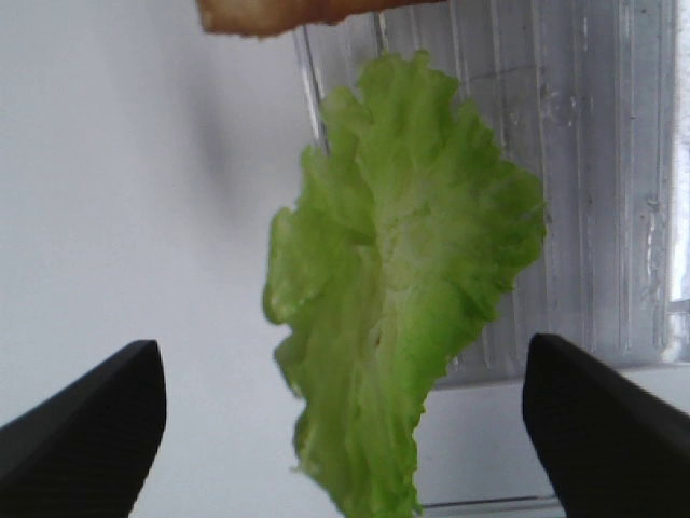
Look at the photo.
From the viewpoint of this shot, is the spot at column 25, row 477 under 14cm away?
yes
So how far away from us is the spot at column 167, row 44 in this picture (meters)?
0.158m
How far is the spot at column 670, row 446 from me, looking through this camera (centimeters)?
7.5cm
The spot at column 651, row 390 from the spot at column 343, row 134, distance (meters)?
0.152m
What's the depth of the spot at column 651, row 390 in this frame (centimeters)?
18.6cm
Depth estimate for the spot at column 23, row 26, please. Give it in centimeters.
15.8cm
